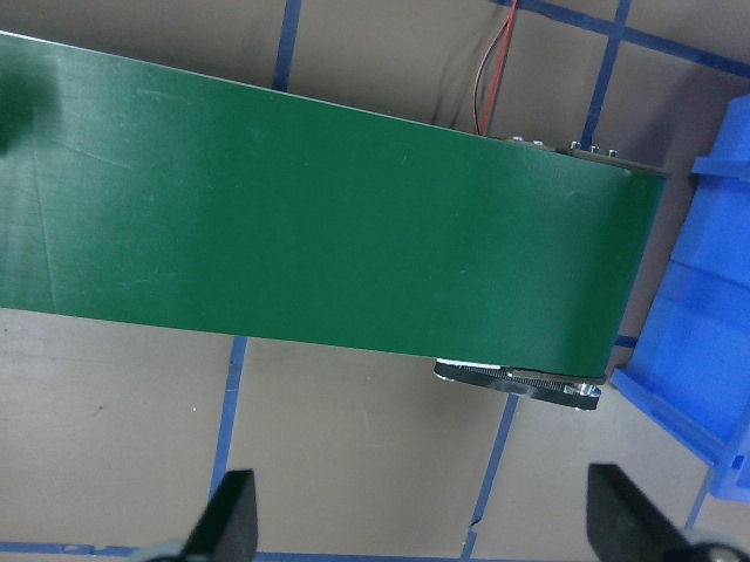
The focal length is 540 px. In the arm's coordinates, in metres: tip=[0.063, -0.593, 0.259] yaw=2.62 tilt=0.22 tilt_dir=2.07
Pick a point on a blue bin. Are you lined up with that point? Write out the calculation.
Blue bin: at (686, 375)
Spot straight below the gripper: (339, 306)
Gap right in the image ≈ 0.268 m
Gap up in the image ≈ -0.079 m
Image right, in the arm's axes = (cos(yaw), sin(yaw)) = (cos(2.62), sin(2.62)) = (-0.867, 0.498)
Image up, in the arm's axes = (-sin(yaw), cos(yaw)) = (-0.498, -0.867)
Move = gap right × image right + gap up × image up = 0.268 × (-0.867, 0.498) + (-0.079) × (-0.498, -0.867) = (-0.193, 0.202) m
New position = tip + move = (0.063, -0.593) + (-0.193, 0.202) = (-0.130, -0.391) m
Length of the move = √((-0.193)² + 0.202²) = 0.279 m
Lined up (within 0.02 m)? 0.279 ≥ 0.02, so no
